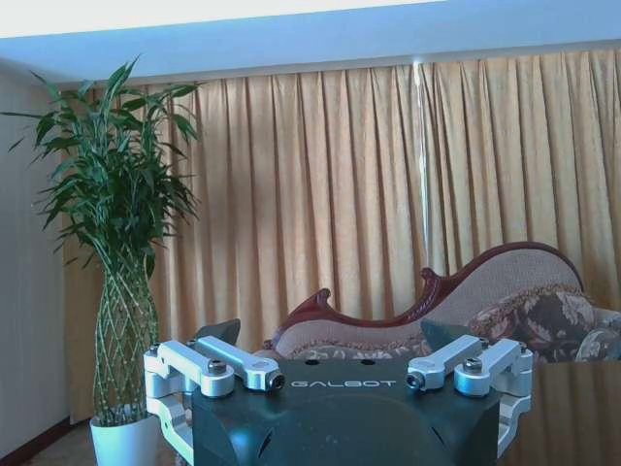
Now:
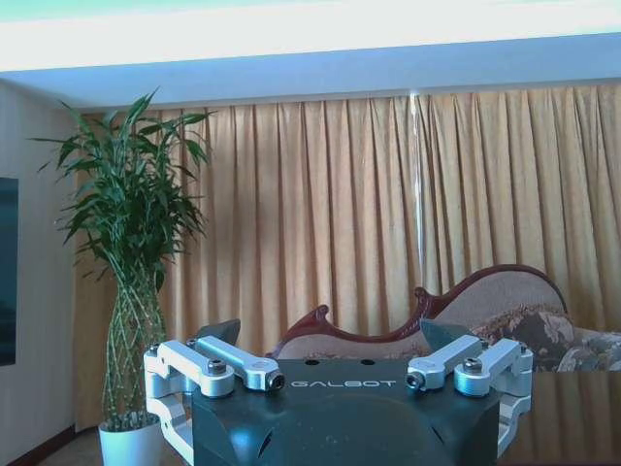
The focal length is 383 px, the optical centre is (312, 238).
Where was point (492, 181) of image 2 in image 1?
[501, 154]
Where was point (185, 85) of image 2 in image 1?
[171, 55]
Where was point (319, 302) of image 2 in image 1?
[320, 285]
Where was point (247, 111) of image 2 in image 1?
[240, 84]
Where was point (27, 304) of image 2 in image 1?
[11, 294]
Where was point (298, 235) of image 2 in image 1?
[296, 215]
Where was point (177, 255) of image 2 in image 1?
[167, 239]
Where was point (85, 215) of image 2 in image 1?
[67, 197]
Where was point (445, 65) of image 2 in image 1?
[453, 27]
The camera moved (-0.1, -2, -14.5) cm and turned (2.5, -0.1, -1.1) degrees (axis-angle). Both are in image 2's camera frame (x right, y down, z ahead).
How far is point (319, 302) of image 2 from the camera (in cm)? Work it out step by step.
Match in image 1: (320, 285)
Lens distortion: small
Without the rotation = (320, 285) rotated by (-2.5, 0.1, 1.1) degrees = (320, 302)
Parallax in x = 320 − 319 = 1 px, too small to triangulate
Depth by eye ≈ 271.4 cm
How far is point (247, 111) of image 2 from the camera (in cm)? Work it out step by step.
Match in image 1: (240, 84)
Lens distortion: small
Without the rotation = (240, 84) rotated by (-2.5, 0.1, 1.1) degrees = (245, 102)
Parallax in y = 102 − 111 = -9 px, too small to triangulate
Depth by eye ≈ 286.6 cm
